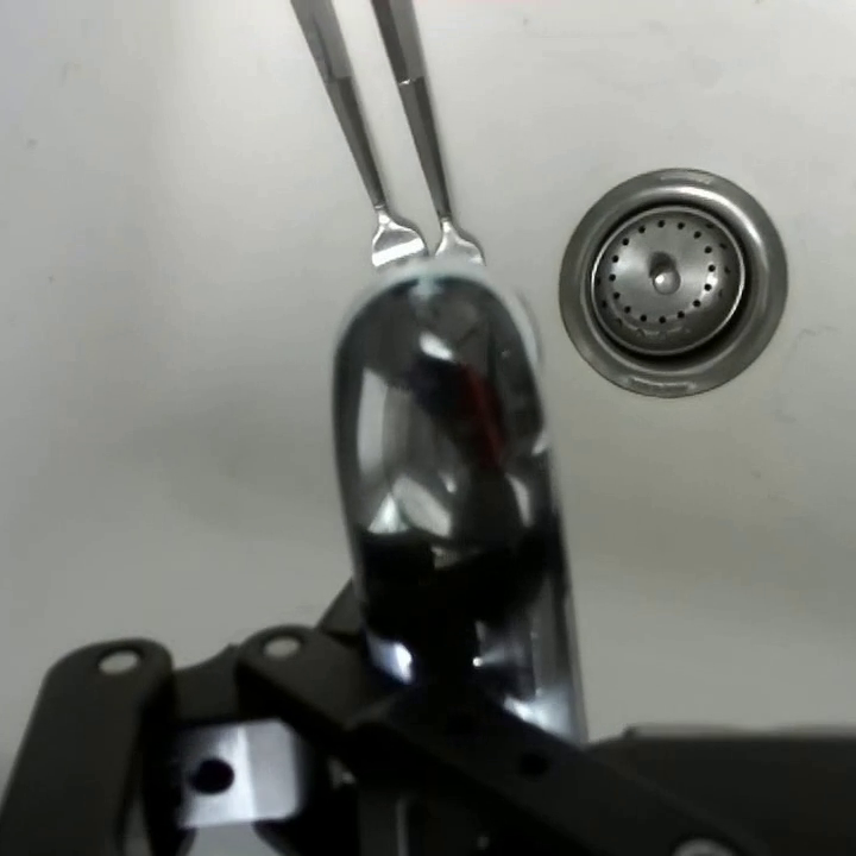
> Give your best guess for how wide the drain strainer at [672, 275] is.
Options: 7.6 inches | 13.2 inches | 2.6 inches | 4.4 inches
4.4 inches
